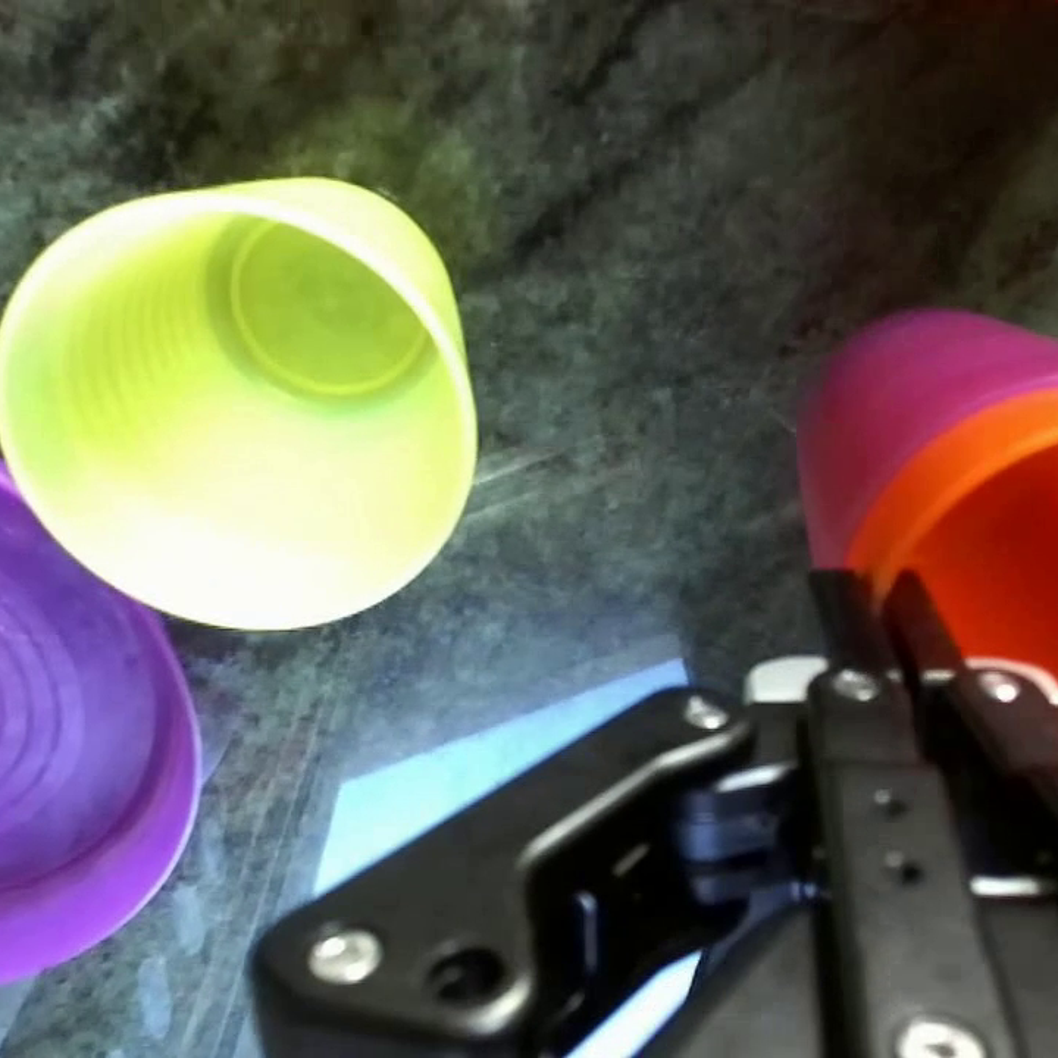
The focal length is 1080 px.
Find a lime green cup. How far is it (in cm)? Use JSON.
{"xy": [234, 391], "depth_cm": 25.0}
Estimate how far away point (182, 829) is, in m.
0.293
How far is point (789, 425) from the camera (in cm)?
28.0
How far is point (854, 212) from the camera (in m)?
0.257
